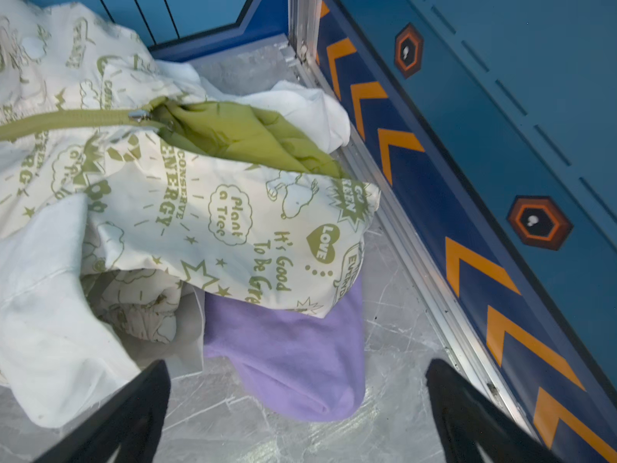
**Is the separation between the point at (386, 402) and the camera under 0.1 m?**
No.

**Say which is more distant from the camera: the point at (34, 53) or the point at (121, 438).**
The point at (34, 53).

**how far the point at (431, 80) from the point at (34, 53)**
0.366 m.

**So how far away from us is the point at (63, 398) in this picture?**
0.181 m.

**Tell me the distance from the camera to the point at (265, 243).**
0.211 m.

**From where this photo was taken, how far away is the point at (431, 80)?**
0.262 m.

**Find the depth of the point at (234, 142).**
0.231 m.

**If you measured straight from the point at (63, 398) to the point at (386, 402) with a ruler, what would you get?**
0.269 m.

